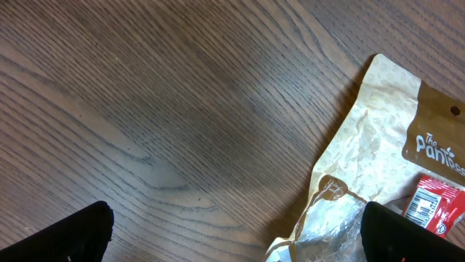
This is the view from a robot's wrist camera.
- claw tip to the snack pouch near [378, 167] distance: 13.6 cm
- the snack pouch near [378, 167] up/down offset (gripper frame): down by 2.9 cm
